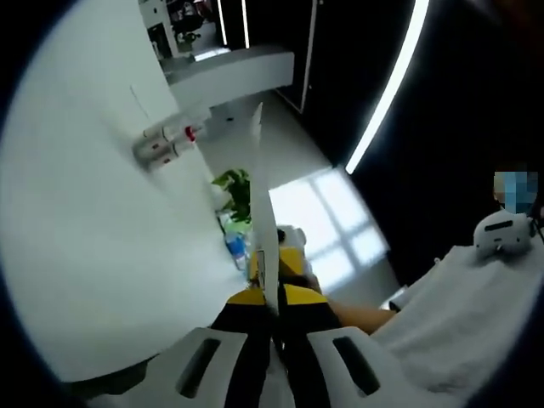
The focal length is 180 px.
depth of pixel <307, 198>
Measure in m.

Approx. 2.739m

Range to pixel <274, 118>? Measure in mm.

Approx. 3272mm

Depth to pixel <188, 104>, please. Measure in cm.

Approx. 231.6cm

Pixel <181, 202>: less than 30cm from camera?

No

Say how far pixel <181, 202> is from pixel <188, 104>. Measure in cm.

Approx. 265.1cm

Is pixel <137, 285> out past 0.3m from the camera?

No

